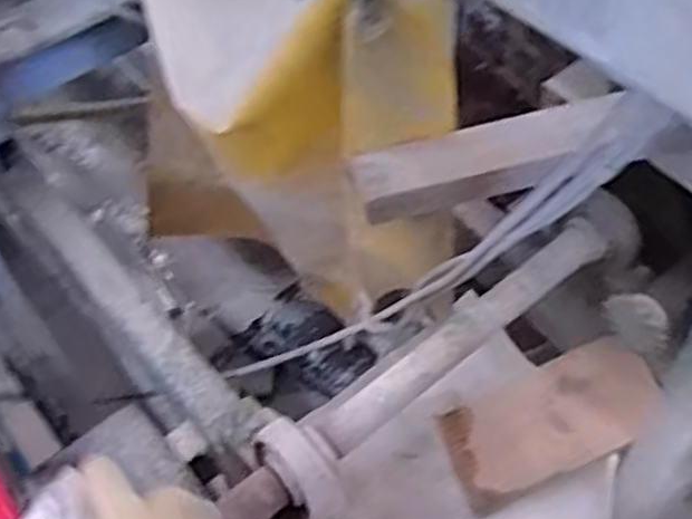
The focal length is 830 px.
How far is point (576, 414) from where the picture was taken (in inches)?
36.69

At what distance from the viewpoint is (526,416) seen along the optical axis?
95.5 cm

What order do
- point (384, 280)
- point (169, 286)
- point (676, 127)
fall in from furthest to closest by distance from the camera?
point (169, 286), point (384, 280), point (676, 127)

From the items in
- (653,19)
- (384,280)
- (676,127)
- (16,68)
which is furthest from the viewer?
(384,280)

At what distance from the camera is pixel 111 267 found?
1.105 metres

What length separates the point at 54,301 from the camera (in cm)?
150.6

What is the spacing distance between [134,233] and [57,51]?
2.343 feet

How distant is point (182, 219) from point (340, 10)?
750mm

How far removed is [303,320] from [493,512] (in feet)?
2.212

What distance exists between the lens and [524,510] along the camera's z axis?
0.916 meters

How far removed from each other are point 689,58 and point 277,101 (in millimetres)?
584

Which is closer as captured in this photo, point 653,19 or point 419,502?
point 653,19

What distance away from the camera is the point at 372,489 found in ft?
3.208

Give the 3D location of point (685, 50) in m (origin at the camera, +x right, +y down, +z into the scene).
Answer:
(0.116, -0.071, 0.275)

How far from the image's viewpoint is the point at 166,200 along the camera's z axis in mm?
1333

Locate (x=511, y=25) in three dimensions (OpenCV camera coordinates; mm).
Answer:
(235, -333, 1159)

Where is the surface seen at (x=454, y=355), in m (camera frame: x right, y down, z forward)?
(0.106, 0.093, 0.807)

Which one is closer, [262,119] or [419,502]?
[262,119]

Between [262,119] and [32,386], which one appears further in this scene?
[32,386]

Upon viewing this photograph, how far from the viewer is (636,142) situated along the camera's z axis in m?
0.788

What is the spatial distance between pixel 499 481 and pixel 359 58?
0.496 m

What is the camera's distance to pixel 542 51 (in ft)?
3.862

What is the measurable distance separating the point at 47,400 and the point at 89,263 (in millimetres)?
184
